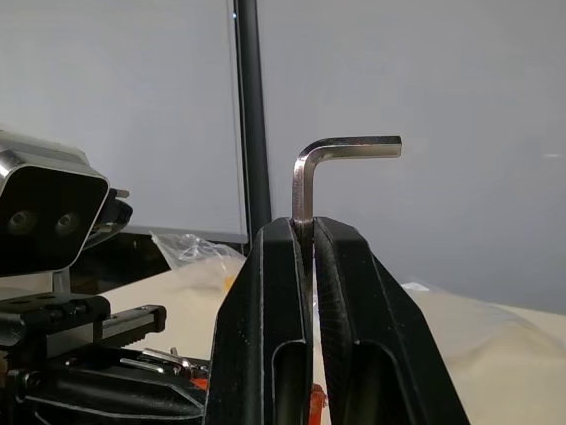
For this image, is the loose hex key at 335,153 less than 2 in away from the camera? Nope.
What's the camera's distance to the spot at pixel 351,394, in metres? The camera is 0.06 m from the spot at pixel 351,394.
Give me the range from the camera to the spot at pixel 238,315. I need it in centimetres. About 6 cm from the camera.
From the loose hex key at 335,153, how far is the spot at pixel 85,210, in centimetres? Straight line: 9 cm.
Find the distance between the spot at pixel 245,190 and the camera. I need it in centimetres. Close to 95 cm.
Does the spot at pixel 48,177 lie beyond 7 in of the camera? Nope.
